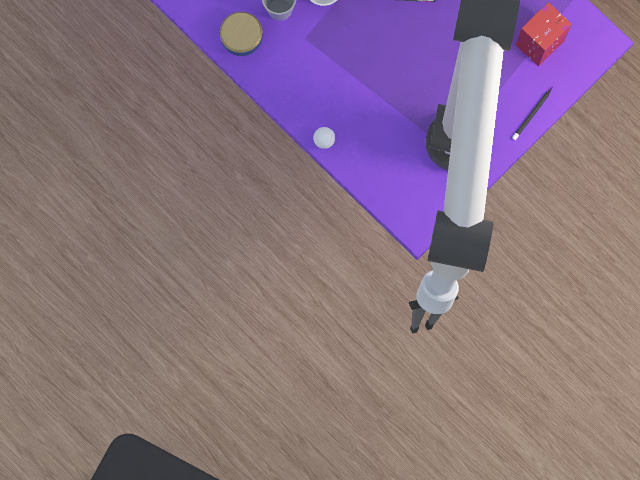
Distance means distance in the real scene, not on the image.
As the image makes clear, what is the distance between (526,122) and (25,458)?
1489 millimetres

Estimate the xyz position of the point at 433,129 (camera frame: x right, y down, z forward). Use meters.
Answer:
(0.217, -0.211, 3.605)

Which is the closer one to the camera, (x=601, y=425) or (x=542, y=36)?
(x=542, y=36)

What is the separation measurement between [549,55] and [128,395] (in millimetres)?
1348

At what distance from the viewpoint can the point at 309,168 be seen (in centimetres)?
454.0

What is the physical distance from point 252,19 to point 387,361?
3.436 feet

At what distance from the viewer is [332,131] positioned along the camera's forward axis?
3724 mm

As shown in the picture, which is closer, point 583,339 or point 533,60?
point 533,60

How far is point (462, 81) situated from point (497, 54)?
0.239 ft

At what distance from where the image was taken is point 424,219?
12.212 feet

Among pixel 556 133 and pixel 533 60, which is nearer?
pixel 533 60

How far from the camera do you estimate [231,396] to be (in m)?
4.443

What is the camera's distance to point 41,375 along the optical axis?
4.455 metres

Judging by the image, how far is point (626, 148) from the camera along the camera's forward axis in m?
4.545

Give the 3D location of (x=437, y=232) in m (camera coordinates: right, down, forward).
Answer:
(0.196, -0.013, 3.145)

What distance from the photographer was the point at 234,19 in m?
3.761

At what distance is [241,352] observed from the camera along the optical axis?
446.2 centimetres
